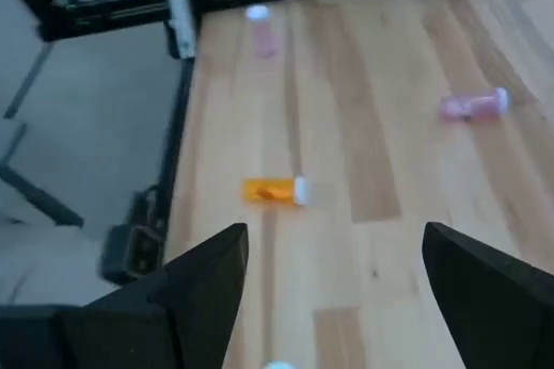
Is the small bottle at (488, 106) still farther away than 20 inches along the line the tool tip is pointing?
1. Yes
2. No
2
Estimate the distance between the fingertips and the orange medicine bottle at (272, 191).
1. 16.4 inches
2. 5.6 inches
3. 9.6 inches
3
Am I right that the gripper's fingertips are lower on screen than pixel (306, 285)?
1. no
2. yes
1
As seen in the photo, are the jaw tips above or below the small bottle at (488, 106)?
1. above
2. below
2
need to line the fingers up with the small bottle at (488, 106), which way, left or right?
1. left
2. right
2
